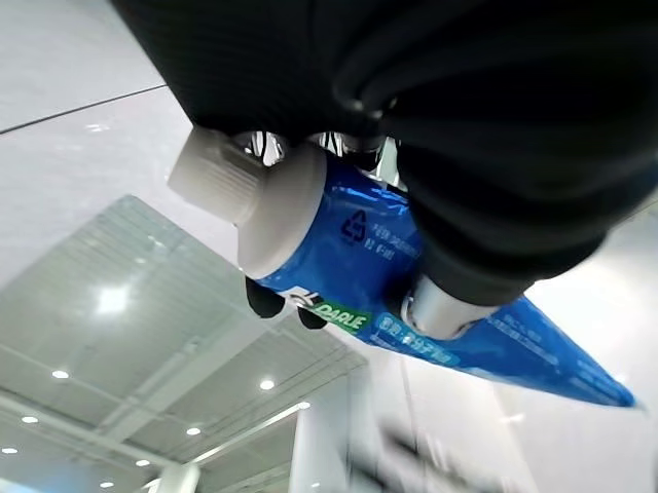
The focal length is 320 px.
lens-to-spot at pixel column 277, row 214 distance - 9.9 cm
lens-to-spot at pixel column 291, row 100 distance - 8.0 cm
lens-to-spot at pixel column 457, row 347 distance - 13.1 cm
lens-to-spot at pixel column 425, row 315 distance - 10.3 cm
lens-to-spot at pixel column 243, row 154 distance - 9.4 cm
lens-to-spot at pixel column 381, row 206 distance - 11.1 cm
3D dist the spot at pixel column 291, row 100 to the spot at pixel column 243, row 154 - 2.3 cm
the spot at pixel column 357, row 74 distance to camera - 6.1 cm
